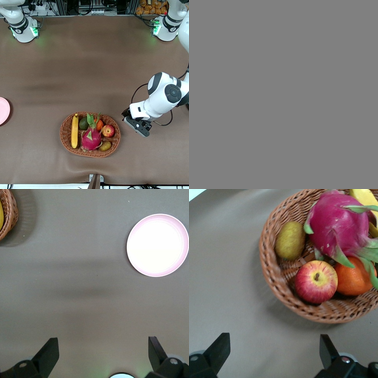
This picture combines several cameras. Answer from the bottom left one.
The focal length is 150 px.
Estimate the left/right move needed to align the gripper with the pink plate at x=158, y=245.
About 159 millimeters right.
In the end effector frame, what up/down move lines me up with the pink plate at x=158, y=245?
A correction of 147 millimeters up.
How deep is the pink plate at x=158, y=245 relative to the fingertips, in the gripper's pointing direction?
It's 350 millimeters.
